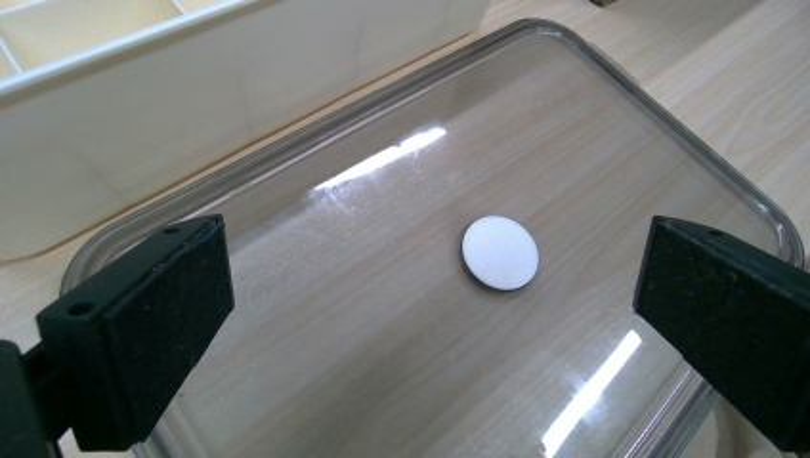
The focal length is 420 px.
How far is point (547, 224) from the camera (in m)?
0.20
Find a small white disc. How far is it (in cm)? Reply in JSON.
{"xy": [499, 247], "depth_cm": 18.7}
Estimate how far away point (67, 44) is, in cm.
15.8
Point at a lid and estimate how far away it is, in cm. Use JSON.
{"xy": [375, 357], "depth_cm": 16.3}
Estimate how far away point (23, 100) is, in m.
0.11
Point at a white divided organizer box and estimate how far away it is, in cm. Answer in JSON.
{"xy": [148, 83], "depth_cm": 12.7}
